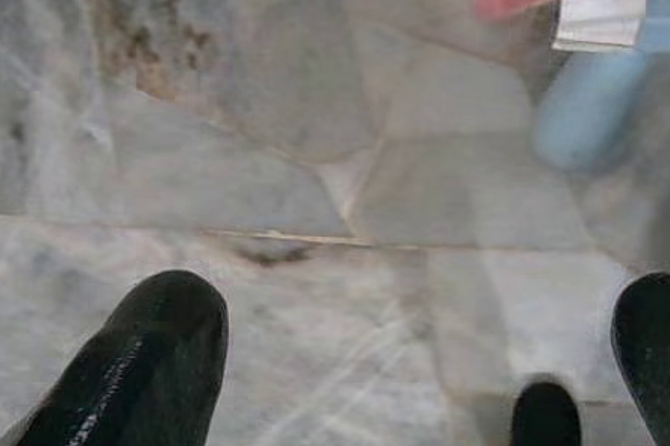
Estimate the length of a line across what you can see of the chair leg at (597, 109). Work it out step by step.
Real span ~ 7.7 cm
Opposite edges: (548, 88), (625, 122)
Apparent span = sqrt((625 - 548)**2 + (122 - 88)**2) = 84 px
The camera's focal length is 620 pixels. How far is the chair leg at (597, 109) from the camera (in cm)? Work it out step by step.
Distance from the camera = focal length * real span / apparent span = 620 * 7.7 / 84 = 56.8 cm
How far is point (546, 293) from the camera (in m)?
0.671
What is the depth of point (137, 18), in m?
0.784
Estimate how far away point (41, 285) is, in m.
0.774
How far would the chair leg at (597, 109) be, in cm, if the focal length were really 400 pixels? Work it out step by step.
Distance from the camera = focal length * real span / apparent span = 400 * 7.7 / 84 = 36.7 cm
